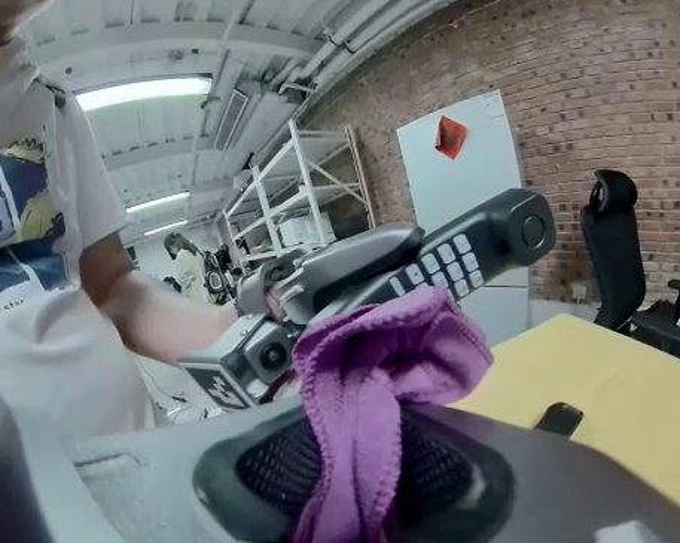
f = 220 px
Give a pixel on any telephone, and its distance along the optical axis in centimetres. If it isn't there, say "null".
454,261, 13 cm
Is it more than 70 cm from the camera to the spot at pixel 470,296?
yes
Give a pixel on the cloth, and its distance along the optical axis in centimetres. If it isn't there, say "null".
378,359, 9 cm
